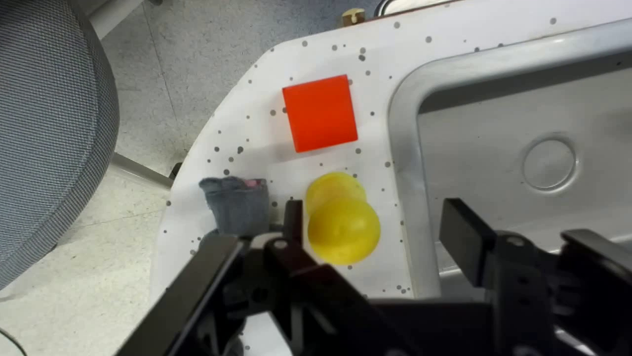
Prompt: whats closer to the camera the red block or the sink
Response: the red block

Prompt: From this photo, how wide is the red block?
Response: 2.8 cm

